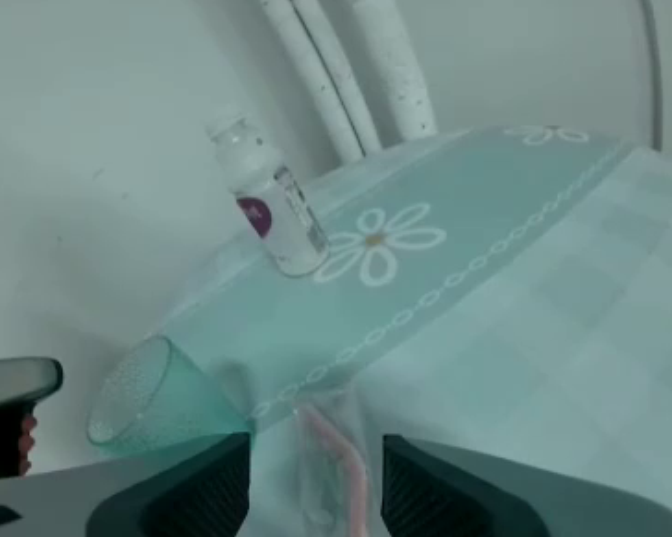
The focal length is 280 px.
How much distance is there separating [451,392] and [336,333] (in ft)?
0.35

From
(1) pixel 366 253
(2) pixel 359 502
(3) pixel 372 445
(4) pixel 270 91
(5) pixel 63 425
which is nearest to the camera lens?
(2) pixel 359 502

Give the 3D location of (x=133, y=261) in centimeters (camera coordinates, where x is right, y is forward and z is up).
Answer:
(-45.2, 54.0, 2.6)

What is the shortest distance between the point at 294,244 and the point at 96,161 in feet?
1.77

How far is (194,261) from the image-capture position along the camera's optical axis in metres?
0.66

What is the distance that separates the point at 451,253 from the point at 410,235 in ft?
0.20

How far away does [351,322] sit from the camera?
23.9 cm

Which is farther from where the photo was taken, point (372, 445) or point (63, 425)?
point (63, 425)

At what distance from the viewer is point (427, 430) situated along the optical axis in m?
0.14

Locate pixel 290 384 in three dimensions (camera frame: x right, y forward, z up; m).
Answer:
(-0.035, 0.209, -0.093)

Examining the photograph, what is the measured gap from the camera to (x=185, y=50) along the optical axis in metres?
0.61

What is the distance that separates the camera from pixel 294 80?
0.80 metres

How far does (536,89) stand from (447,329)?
0.70 m

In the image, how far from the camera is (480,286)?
210 millimetres

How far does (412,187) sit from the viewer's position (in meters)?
0.39

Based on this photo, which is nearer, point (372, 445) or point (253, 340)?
point (372, 445)

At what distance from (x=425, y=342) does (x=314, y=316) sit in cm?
11.2

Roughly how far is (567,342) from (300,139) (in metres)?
0.96

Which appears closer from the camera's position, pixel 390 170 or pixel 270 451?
pixel 270 451

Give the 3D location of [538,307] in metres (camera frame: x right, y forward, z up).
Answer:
(0.141, 0.174, -0.024)

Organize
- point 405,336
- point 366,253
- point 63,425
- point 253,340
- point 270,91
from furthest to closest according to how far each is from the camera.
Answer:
point 270,91, point 63,425, point 366,253, point 253,340, point 405,336

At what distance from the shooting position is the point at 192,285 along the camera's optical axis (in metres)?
0.47

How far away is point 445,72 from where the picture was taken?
0.56m
